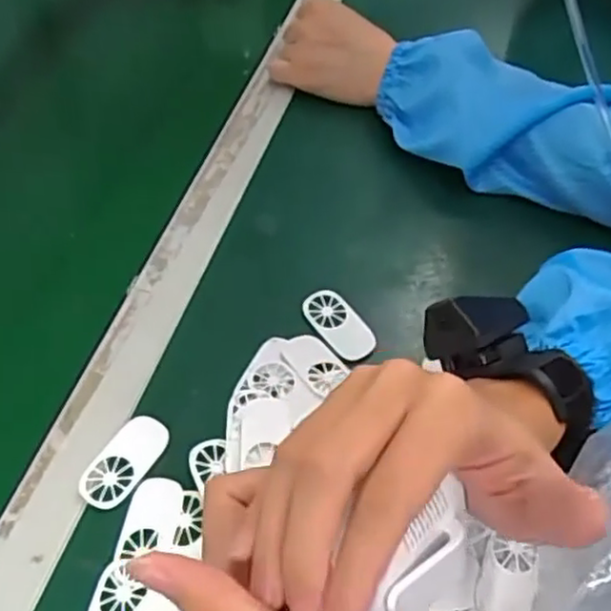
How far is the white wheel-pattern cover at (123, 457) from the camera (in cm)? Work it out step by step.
Edge pixels: (160, 421), (88, 504)
Real span ≈ 6.3 cm
Span in pixels = √((160 − 88)² + (504 − 421)²) = 110 px
Focal length ≈ 670 px
Depth = focal length × real span / span in pixels = 670 × 6.3 / 110 = 38.4 cm
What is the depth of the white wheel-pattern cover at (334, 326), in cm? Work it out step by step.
Edge pixels: (311, 294), (366, 357)
Real span ≈ 5.7 cm
Span in pixels = √((366 − 311)² + (357 − 294)²) = 84 px
Depth = focal length × real span / span in pixels = 670 × 5.7 / 84 = 45.5 cm
